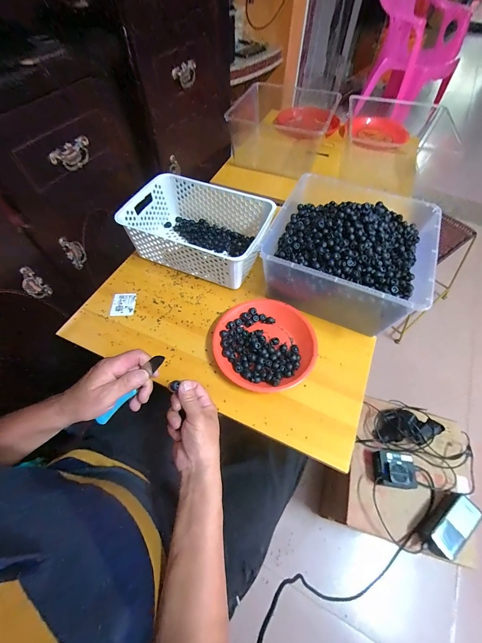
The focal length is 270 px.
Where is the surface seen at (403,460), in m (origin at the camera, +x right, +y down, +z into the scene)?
(0.381, 0.325, 0.631)

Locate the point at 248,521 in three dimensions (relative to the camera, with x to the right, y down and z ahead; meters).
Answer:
(0.014, 0.377, 0.506)

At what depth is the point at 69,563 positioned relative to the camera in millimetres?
239

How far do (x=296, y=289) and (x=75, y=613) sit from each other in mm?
502

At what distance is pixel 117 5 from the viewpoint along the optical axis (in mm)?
394

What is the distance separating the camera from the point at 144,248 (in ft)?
2.02

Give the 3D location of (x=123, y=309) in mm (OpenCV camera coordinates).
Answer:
(-253, -26, 583)

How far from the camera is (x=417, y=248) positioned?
0.56 meters

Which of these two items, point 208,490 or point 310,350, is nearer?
point 208,490

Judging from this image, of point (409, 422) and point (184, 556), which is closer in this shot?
point (184, 556)

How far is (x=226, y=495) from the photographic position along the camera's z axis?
53.2 cm

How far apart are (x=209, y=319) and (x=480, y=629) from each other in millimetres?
1129

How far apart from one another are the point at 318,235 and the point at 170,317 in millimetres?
348

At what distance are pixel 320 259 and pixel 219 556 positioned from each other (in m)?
0.48

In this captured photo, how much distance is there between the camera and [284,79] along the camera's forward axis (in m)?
1.38

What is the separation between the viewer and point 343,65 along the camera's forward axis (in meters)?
2.09

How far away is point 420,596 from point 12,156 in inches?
54.53

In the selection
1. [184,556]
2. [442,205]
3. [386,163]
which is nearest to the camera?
[184,556]

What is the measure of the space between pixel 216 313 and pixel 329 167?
761mm

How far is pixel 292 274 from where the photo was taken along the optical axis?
0.50 meters

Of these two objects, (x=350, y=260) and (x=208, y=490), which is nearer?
(x=208, y=490)

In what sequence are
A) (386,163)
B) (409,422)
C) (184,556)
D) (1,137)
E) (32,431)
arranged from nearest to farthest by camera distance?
(184,556)
(32,431)
(1,137)
(409,422)
(386,163)

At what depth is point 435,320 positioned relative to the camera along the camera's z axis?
1.12 metres
